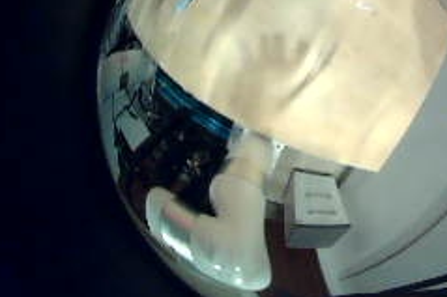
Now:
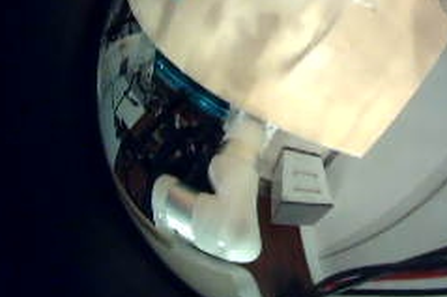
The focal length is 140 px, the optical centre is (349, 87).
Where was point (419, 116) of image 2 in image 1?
[432, 123]
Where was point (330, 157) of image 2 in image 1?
[344, 174]
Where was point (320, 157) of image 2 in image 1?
[333, 177]
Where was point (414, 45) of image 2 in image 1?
[419, 47]
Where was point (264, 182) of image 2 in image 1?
[274, 204]
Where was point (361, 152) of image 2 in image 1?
[377, 166]
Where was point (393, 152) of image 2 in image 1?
[409, 163]
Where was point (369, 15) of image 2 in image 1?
[371, 20]
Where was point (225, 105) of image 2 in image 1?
[228, 123]
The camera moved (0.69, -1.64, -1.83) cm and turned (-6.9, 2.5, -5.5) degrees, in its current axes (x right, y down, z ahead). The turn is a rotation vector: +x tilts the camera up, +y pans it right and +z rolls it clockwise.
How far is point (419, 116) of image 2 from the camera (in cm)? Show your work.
Same point in image 1: (432, 123)
Lens distortion: too large to triangulate
Estimated depth ~ 79.2 cm
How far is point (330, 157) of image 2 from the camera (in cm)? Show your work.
Same point in image 1: (344, 174)
Lens distortion: too large to triangulate
Estimated depth ~ 123.2 cm
